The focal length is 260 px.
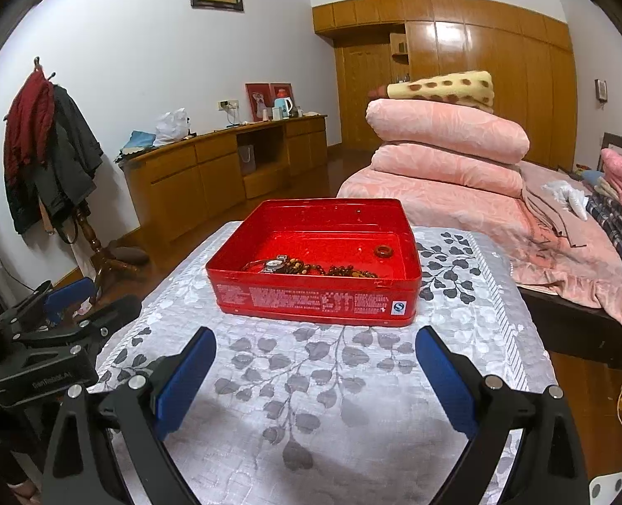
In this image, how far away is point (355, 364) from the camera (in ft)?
0.760

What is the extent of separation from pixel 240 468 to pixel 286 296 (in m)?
0.182

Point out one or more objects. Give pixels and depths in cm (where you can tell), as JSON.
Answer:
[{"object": "watch", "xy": [273, 264], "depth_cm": 35.9}, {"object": "ring", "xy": [385, 251]}, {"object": "beads", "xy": [336, 272]}, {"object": "cloth", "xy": [315, 403], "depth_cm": 19.9}, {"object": "tin", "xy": [315, 300], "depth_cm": 26.7}]

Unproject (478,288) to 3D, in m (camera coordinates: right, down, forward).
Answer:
(0.233, 0.048, 0.298)

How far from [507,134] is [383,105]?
487 mm

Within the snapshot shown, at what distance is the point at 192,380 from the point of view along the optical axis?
3.20 inches

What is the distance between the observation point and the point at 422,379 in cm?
20.5

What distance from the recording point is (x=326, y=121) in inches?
136.35

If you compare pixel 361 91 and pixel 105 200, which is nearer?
pixel 105 200

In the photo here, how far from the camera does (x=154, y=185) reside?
4.314 feet

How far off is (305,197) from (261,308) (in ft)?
6.001

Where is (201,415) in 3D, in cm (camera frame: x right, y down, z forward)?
(-10.4, 15.2, 18.7)

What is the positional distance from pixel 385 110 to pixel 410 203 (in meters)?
0.396

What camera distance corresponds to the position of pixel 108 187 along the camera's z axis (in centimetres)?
136.2

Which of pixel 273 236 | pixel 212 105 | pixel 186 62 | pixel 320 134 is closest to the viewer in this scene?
pixel 273 236

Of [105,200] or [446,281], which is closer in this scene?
[446,281]

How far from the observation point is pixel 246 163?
6.351 feet

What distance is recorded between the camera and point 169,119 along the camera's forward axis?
4.373 feet
